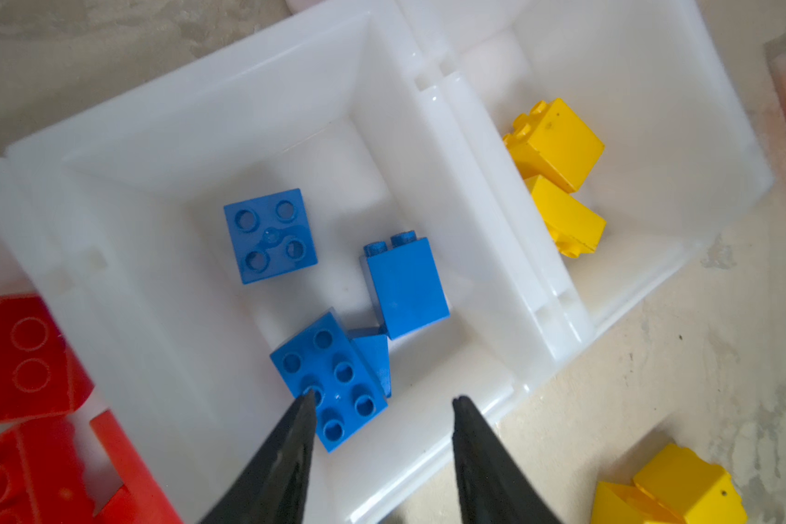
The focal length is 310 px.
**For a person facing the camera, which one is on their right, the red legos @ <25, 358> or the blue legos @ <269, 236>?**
the red legos

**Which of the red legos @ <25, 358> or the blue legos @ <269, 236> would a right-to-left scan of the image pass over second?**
the red legos

